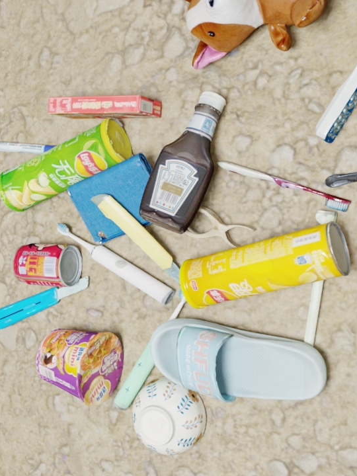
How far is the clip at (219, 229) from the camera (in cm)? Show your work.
Edge pixels: (201, 207), (254, 229)
Actual size across the line of sight ~ 8.1 cm
Apparent size = sqrt((254 - 201)**2 + (229 - 207)**2) = 57 px
Focal length ~ 610 px
Depth = focal length * actual size / apparent size = 610 * 8.1 / 57 = 86.7 cm
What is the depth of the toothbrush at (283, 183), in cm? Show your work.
Edge pixels: (217, 163), (348, 207)
Actual size across the line of sight ~ 18.6 cm
Apparent size = sqrt((348 - 217)**2 + (207 - 163)**2) = 138 px
Depth = focal length * actual size / apparent size = 610 * 18.6 / 138 = 82.2 cm
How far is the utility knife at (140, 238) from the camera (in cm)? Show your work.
Edge pixels: (96, 195), (179, 272)
Actual size across the line of sight ~ 16.3 cm
Apparent size = sqrt((179 - 96)**2 + (272 - 195)**2) = 113 px
Depth = focal length * actual size / apparent size = 610 * 16.3 / 113 = 88.0 cm
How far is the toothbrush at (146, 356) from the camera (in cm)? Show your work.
Edge pixels: (185, 298), (118, 408)
Actual size across the line of sight ~ 19.3 cm
Apparent size = sqrt((185 - 118)**2 + (408 - 298)**2) = 129 px
Depth = focal length * actual size / apparent size = 610 * 19.3 / 129 = 91.3 cm
